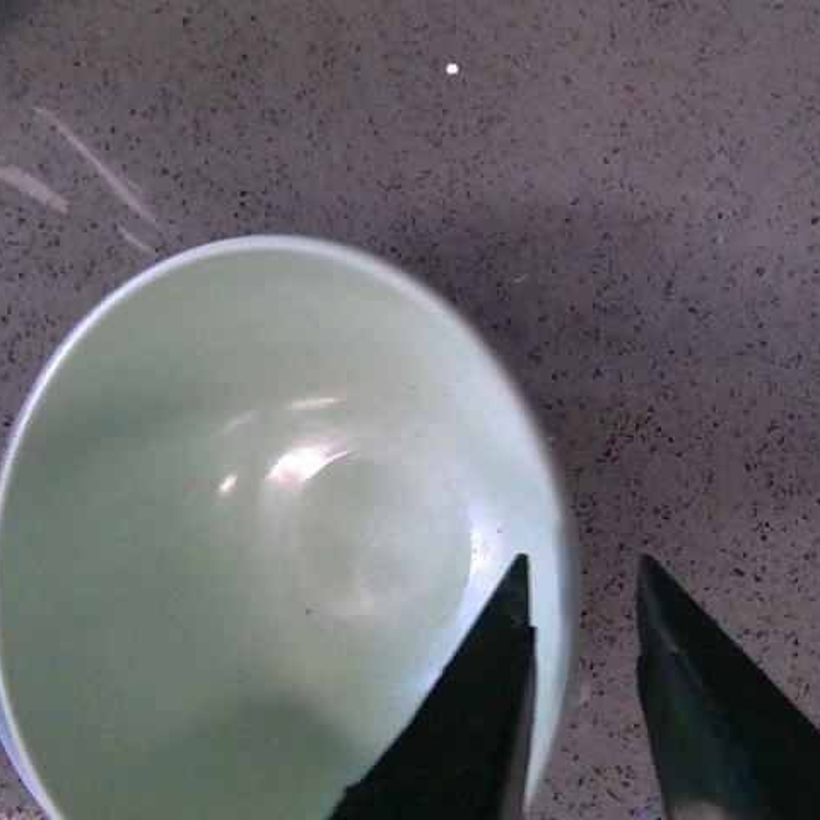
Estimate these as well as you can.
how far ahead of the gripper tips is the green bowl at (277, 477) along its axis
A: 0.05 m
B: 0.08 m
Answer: B
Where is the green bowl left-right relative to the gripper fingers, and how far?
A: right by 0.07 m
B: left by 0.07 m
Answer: B
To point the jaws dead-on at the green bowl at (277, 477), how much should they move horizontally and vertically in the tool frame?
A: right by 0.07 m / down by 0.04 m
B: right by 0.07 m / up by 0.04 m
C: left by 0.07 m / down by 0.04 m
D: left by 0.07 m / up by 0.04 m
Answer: C
